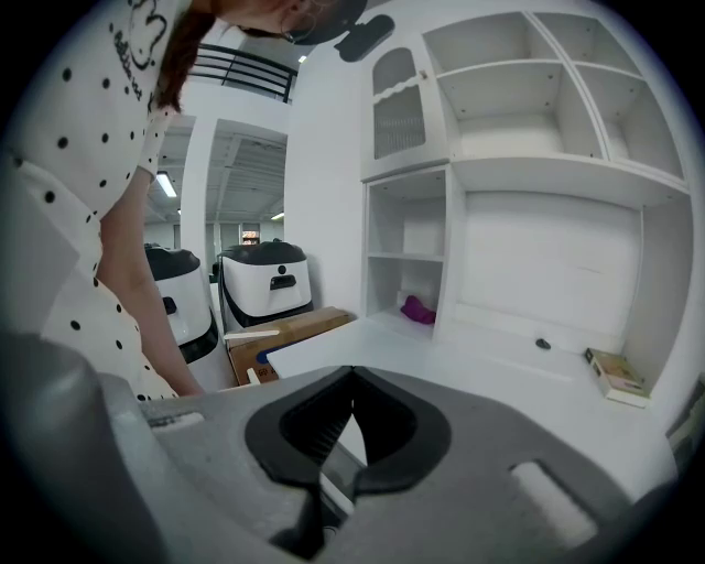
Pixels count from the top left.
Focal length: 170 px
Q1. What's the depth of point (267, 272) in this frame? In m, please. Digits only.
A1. 0.849

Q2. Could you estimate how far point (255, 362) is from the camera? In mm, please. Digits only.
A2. 589

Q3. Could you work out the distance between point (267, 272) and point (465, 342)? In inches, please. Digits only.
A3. 37.2

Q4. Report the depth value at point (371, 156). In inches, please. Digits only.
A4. 18.6

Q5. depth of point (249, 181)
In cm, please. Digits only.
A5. 271.0

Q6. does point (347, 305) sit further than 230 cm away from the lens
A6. no

